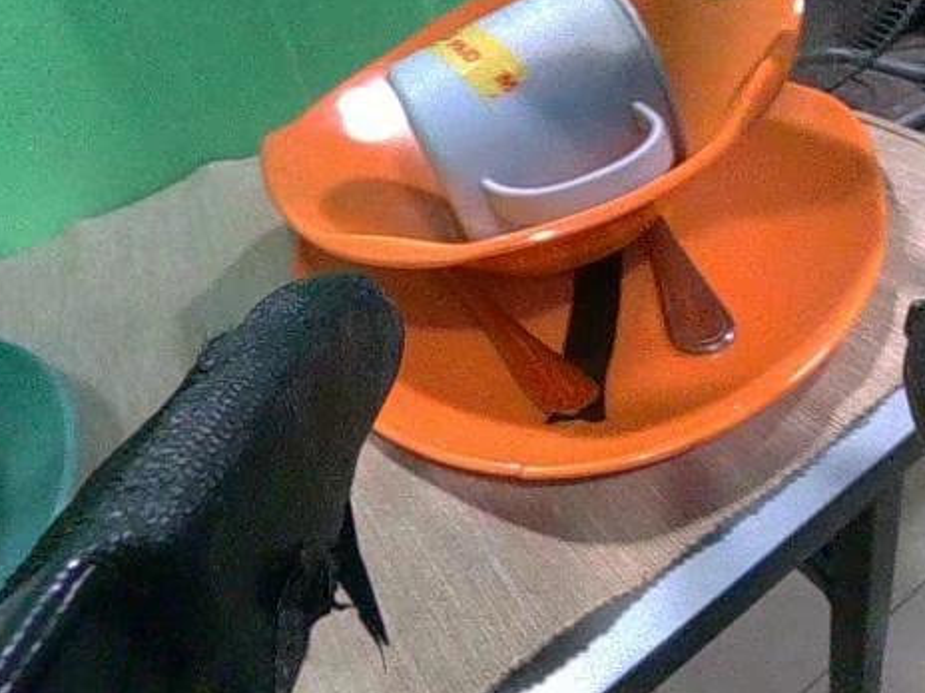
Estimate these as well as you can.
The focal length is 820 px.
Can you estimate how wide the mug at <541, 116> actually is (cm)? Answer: 7.6 centimeters
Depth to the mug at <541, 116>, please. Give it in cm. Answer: 24.3 centimeters
